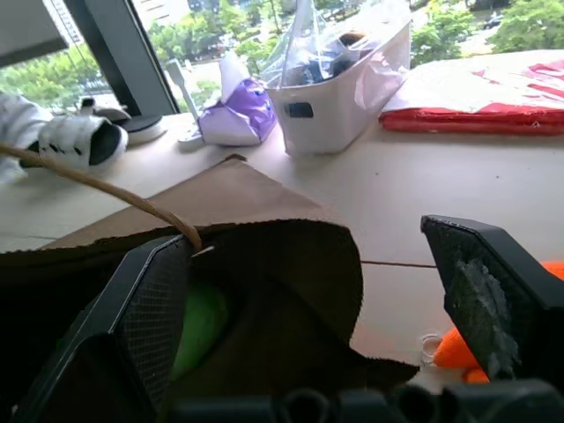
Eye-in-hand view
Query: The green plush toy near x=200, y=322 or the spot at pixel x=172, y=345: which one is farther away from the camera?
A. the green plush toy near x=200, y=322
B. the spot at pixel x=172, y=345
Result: A
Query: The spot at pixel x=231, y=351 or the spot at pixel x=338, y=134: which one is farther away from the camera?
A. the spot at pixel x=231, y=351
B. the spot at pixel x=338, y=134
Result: B
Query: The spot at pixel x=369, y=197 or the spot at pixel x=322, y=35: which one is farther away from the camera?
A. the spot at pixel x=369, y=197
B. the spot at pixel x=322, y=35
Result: B
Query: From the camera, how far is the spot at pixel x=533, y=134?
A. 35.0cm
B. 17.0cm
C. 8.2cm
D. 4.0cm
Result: A
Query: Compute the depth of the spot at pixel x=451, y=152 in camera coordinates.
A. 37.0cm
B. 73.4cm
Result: A
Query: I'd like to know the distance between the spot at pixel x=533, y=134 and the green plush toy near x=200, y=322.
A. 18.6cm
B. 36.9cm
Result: B
